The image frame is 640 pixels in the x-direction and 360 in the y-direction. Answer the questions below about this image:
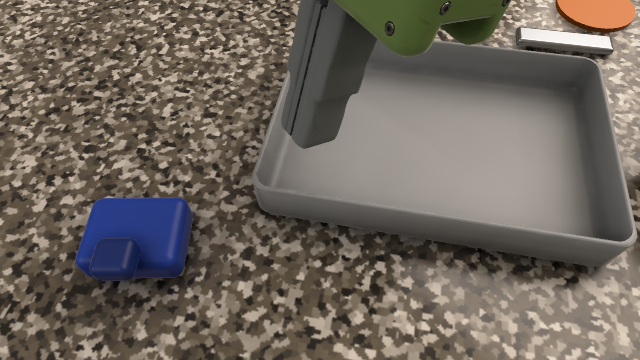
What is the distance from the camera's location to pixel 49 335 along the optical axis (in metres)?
0.231

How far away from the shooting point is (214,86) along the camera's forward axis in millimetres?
330

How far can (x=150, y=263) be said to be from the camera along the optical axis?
0.758 feet

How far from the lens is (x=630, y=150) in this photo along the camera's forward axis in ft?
0.952

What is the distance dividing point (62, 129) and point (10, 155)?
35mm

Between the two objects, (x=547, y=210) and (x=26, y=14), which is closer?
(x=547, y=210)

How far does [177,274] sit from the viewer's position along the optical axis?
0.242m

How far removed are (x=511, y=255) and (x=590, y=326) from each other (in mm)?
50

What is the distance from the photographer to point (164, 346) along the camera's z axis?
22.7 cm

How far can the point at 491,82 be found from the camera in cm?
32.2

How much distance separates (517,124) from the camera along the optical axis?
0.985 feet

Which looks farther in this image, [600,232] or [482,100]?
[482,100]

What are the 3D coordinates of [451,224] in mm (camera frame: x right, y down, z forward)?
(68, 23, 235)

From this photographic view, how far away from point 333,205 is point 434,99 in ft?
0.407

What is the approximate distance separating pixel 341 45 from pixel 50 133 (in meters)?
0.233

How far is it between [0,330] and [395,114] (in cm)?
26.0

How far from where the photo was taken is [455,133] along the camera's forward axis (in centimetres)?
29.7

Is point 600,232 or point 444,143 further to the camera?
point 444,143

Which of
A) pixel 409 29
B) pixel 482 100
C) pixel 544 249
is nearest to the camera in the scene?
pixel 409 29

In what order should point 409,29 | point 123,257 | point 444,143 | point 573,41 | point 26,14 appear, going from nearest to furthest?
point 409,29 → point 123,257 → point 444,143 → point 573,41 → point 26,14

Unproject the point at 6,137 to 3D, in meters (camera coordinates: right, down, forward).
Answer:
(-0.213, -0.029, 0.306)

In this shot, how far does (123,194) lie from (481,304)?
0.218 metres

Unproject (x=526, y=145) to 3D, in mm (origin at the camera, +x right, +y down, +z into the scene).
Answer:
(133, -22, 290)
